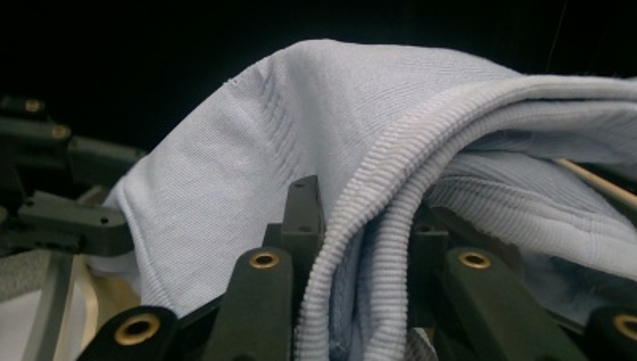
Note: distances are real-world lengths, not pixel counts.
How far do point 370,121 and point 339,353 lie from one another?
5.4cm

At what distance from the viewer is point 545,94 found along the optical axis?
0.082m

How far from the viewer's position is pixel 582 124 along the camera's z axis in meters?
0.091

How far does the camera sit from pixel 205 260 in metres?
0.102

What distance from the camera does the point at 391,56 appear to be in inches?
3.91

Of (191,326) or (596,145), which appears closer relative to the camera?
(191,326)

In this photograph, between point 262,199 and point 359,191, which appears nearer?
point 359,191

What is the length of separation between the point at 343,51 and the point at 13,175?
0.171 metres

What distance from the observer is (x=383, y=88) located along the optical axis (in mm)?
89

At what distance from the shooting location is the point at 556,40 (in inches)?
40.43

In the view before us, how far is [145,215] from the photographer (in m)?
0.116

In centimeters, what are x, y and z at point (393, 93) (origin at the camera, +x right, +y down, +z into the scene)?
(1.9, -2.2, 8.7)

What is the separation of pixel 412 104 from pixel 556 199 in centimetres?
4.8

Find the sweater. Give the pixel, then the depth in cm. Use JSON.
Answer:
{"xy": [380, 151], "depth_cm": 7.6}

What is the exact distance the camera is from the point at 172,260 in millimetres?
103

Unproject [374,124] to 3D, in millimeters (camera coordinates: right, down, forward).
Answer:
(13, -13, 83)

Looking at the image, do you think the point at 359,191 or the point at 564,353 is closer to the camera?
the point at 564,353

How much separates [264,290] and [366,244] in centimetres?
2.5
